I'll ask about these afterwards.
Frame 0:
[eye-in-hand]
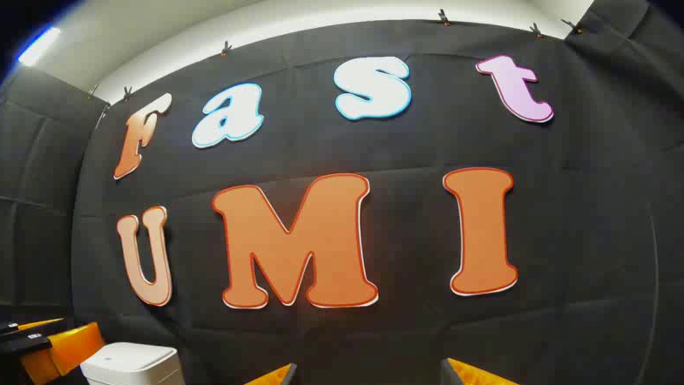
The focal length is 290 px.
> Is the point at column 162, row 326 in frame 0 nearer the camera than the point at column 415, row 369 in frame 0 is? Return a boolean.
false
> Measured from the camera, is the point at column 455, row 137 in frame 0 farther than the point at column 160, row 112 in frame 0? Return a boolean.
false
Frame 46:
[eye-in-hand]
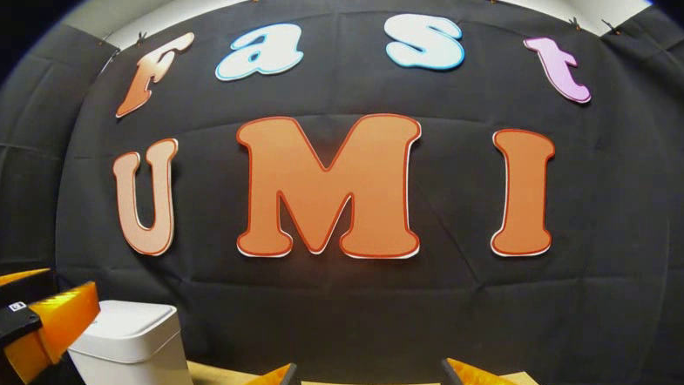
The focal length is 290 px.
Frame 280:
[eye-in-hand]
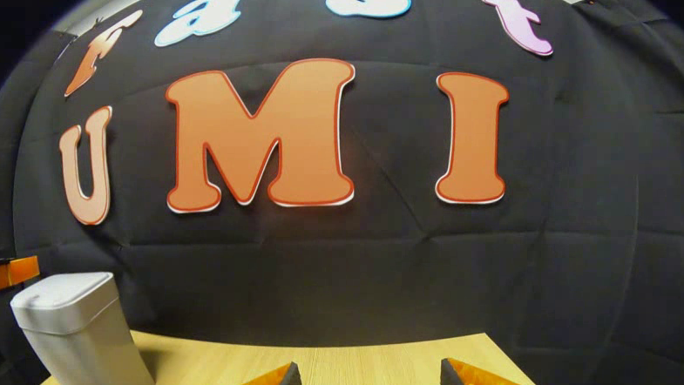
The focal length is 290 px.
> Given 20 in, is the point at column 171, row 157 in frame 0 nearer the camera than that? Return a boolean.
false
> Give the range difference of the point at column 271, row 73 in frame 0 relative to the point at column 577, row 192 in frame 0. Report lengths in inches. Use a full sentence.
Measured from the camera, the point at column 271, row 73 in frame 0 sits behind the point at column 577, row 192 in frame 0 by 8.2 in.
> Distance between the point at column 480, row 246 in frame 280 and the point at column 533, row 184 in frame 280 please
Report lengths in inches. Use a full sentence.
Taking depth into account, the point at column 480, row 246 in frame 280 and the point at column 533, row 184 in frame 280 are 8.6 in apart.
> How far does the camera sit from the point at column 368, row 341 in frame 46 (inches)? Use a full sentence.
As far as I can tell, the point at column 368, row 341 in frame 46 is 21.1 in from the camera.
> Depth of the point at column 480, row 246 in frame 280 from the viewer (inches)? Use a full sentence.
Relative to the camera, the point at column 480, row 246 in frame 280 sits at a depth of 21.8 in.
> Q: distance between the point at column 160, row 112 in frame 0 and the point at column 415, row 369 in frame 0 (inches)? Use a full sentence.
The 3D distance between the point at column 160, row 112 in frame 0 and the point at column 415, row 369 in frame 0 comes to 43.6 in.
